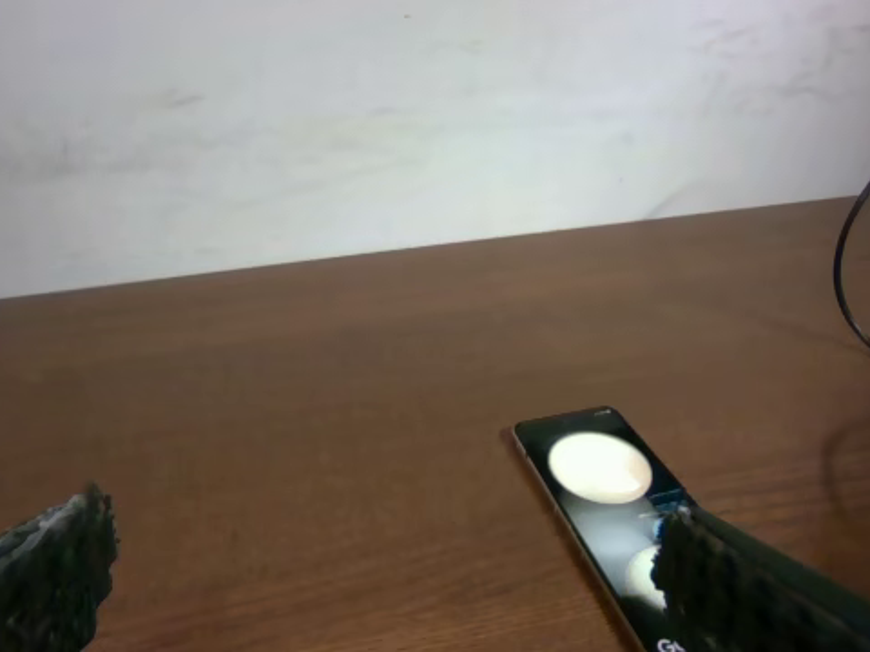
The phone sits 25.8 cm from the gripper's fingertips.
